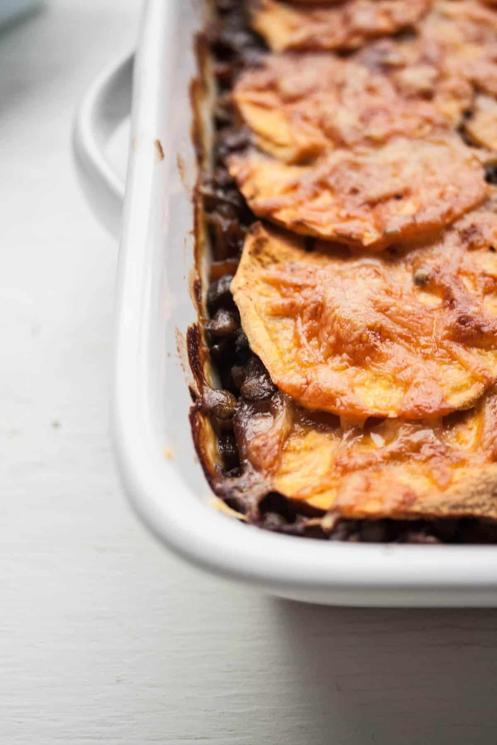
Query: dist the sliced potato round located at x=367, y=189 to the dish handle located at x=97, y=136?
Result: Roughly 0.087 meters
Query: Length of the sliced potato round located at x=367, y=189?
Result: Roughly 0.077 meters
